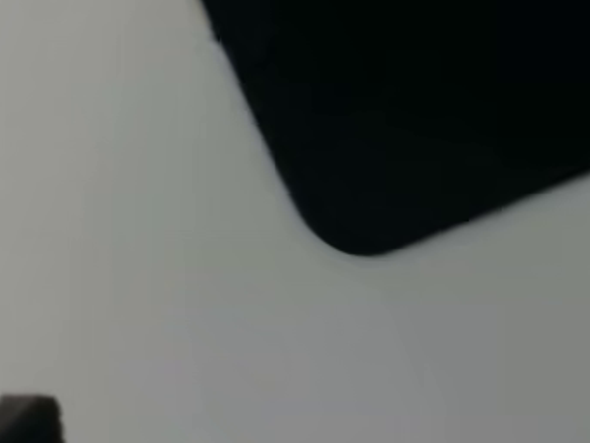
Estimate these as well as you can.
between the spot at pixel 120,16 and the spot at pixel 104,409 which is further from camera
spot at pixel 120,16
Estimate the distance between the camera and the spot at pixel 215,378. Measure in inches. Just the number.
9.5
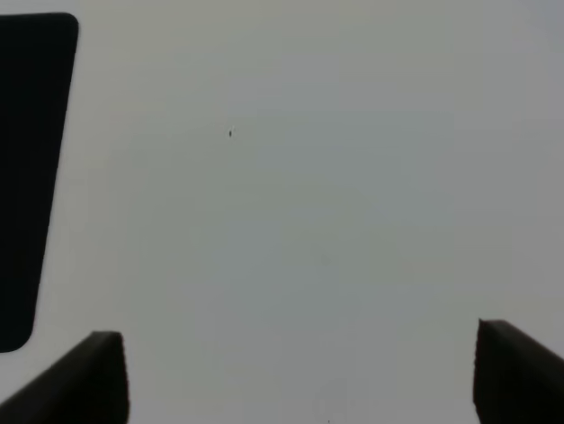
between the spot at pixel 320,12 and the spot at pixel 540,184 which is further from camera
spot at pixel 320,12
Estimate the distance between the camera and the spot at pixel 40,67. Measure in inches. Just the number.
20.5
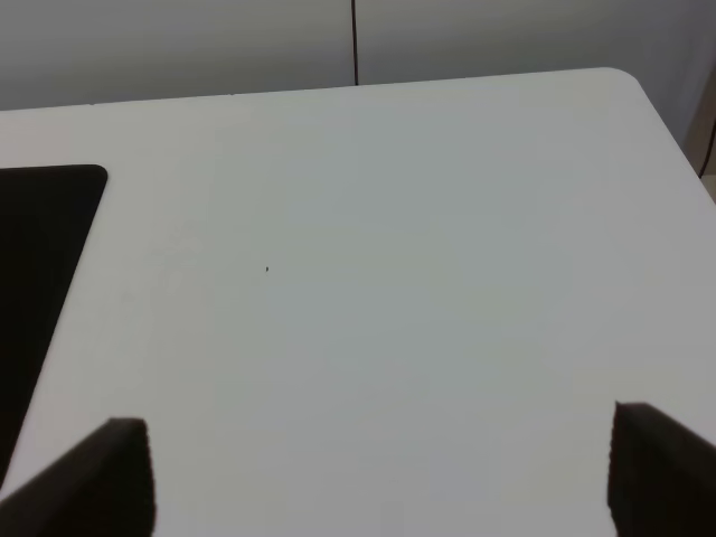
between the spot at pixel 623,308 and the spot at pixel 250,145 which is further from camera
spot at pixel 250,145
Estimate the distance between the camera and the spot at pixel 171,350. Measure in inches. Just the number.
18.7
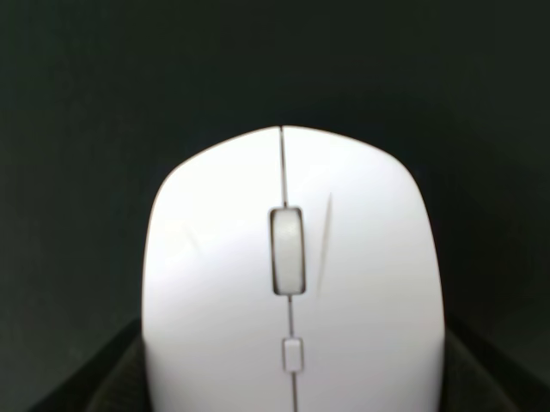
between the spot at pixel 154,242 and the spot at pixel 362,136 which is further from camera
spot at pixel 362,136
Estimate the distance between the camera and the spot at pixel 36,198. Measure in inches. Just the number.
5.8
